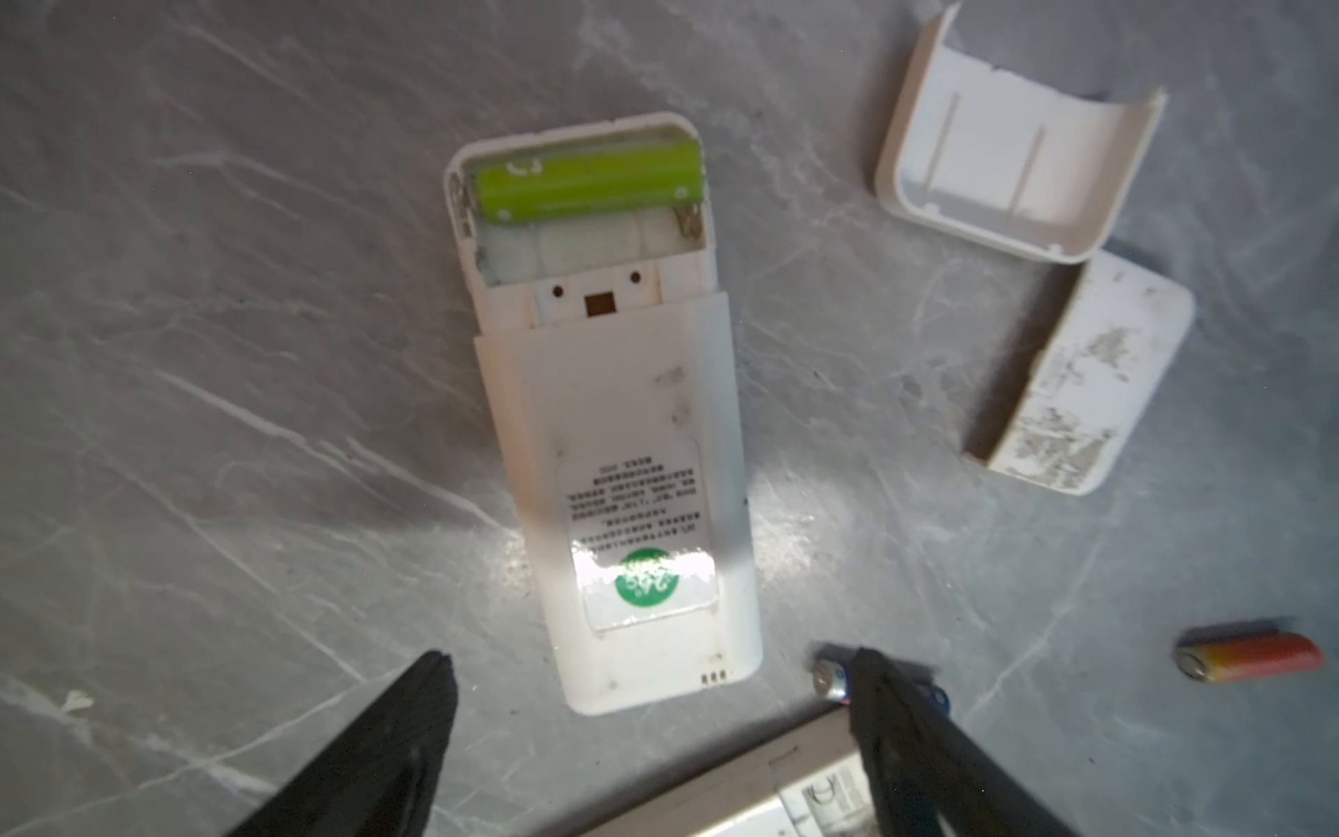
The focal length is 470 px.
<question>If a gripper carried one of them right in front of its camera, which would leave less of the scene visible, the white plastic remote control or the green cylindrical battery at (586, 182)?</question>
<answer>the white plastic remote control</answer>
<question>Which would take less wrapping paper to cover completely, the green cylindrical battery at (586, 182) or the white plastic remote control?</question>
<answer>the green cylindrical battery</answer>
